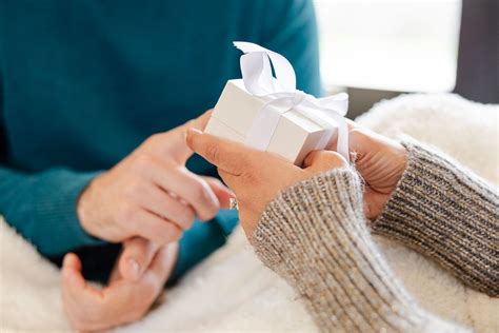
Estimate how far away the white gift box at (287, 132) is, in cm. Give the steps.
Edges: (219, 98), (324, 147)
Actual size ≈ 7.9 cm
Size in the image = √((324 − 219)² + (147 − 98)²) = 116 px
Focal length ≈ 1040 px
Distance = focal length × actual size ÷ size in the image = 1040 × 7.9 ÷ 116 = 70.8 cm
